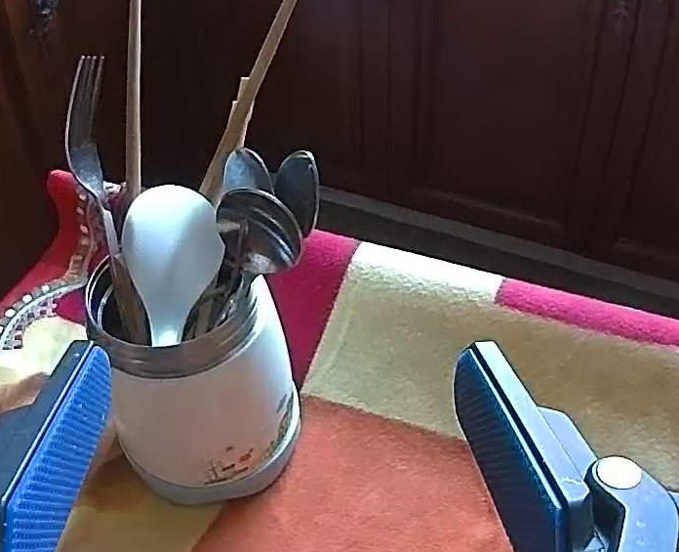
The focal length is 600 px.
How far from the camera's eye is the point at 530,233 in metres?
1.111

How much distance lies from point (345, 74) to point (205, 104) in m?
0.353

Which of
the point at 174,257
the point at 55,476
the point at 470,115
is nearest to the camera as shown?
the point at 55,476

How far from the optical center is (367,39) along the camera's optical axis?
98.2 centimetres

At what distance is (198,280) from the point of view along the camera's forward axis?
0.269 metres

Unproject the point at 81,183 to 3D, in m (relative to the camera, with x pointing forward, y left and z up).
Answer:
(0.256, 0.118, 0.041)

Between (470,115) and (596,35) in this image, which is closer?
(596,35)

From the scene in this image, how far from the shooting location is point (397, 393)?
354mm

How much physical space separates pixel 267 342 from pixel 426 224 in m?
0.966

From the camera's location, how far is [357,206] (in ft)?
4.135

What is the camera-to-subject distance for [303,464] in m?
0.335

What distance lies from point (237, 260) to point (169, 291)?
0.041m

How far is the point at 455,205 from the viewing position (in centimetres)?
114.8

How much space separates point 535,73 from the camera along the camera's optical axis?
0.898 meters

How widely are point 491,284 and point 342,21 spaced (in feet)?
2.506

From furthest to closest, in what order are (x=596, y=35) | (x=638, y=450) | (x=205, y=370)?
(x=596, y=35) → (x=638, y=450) → (x=205, y=370)

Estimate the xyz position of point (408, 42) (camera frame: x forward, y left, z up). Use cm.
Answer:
(95.6, -12.2, 38.7)

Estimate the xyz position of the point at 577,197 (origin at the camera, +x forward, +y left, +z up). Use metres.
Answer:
(1.011, -0.426, 0.128)

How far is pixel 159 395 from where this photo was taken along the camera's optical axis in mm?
252

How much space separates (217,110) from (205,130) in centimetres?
6.0

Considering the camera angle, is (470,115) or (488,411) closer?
(488,411)

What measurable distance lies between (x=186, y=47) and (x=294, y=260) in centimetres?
101.7
